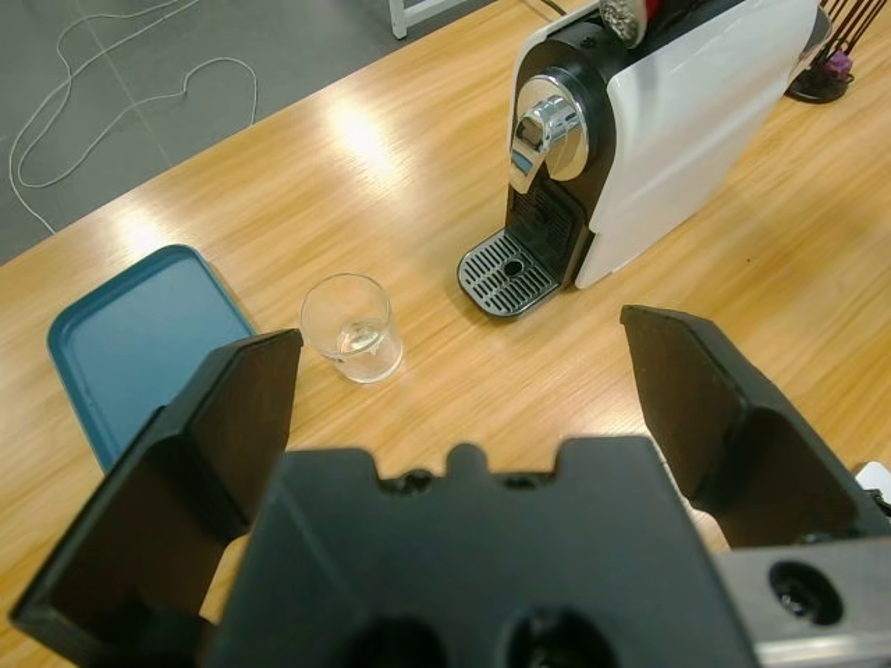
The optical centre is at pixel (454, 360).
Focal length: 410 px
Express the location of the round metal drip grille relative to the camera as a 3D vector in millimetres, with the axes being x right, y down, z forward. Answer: 43, -83, 398
